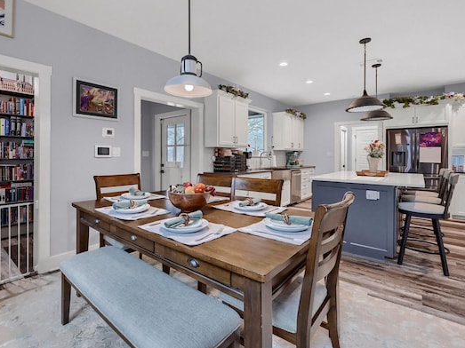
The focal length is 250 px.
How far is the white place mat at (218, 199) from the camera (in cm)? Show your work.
Endpoints: (207, 200), (229, 198)
Physical size: about 19.6 cm
Size in pixels = sqrt((229 - 207)^2 + (200 - 198)^2) = 22 px
Depth = focal length * physical size / size in pixels = 250 * 19.6 / 22 = 222.7 cm
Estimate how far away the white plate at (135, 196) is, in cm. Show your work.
Endpoints: (120, 196), (150, 196)
Physical size: about 25.6 cm
Size in pixels = 150 - 120 = 30 px
Depth = focal length * physical size / size in pixels = 250 * 25.6 / 30 = 213.3 cm
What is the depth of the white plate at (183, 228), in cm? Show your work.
Endpoints: (160, 229), (208, 223)
Physical size: about 23.7 cm
Size in pixels = sqrt((208 - 160)^2 + (229 - 223)^2) = 48 px
Depth = focal length * physical size / size in pixels = 250 * 23.7 / 48 = 123.4 cm
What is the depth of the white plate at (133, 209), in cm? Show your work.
Endpoints: (112, 210), (149, 208)
Physical size: about 24.0 cm
Size in pixels = sqrt((149 - 112)^2 + (210 - 208)^2) = 37 px
Depth = focal length * physical size / size in pixels = 250 * 24.0 / 37 = 162.2 cm
